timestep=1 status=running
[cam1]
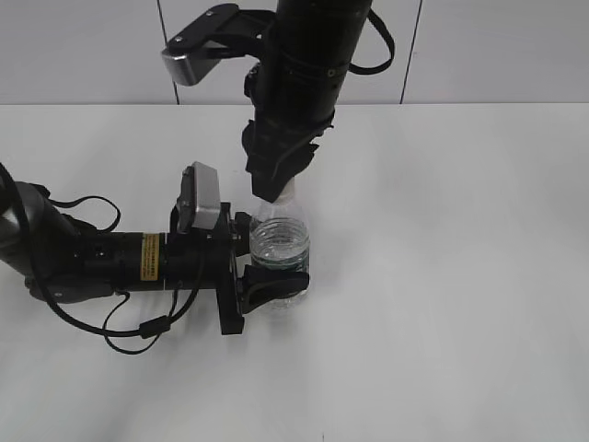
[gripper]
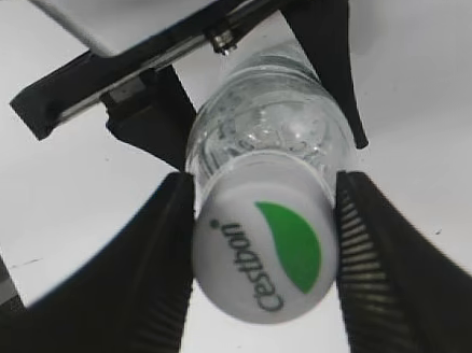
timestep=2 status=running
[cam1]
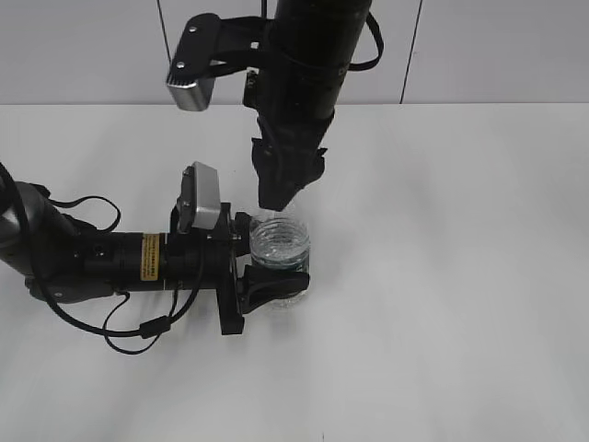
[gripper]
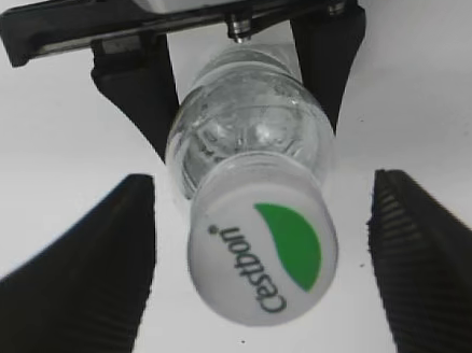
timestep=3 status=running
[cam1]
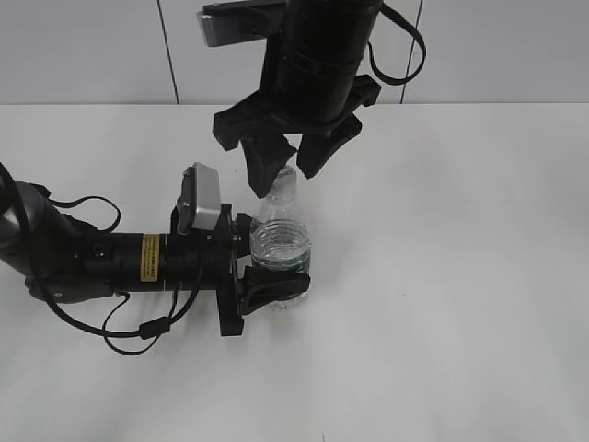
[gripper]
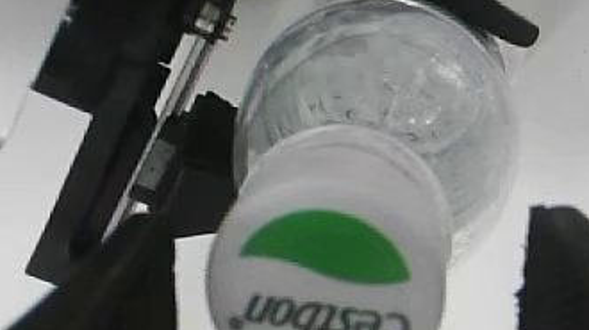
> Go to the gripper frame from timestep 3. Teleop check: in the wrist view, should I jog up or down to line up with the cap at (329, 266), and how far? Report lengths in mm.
Moving 9 mm up aligns it.
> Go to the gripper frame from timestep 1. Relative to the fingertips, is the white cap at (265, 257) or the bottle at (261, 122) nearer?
That would be the white cap.
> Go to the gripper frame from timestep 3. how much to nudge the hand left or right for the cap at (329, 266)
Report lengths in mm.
3 mm to the left, more or less.
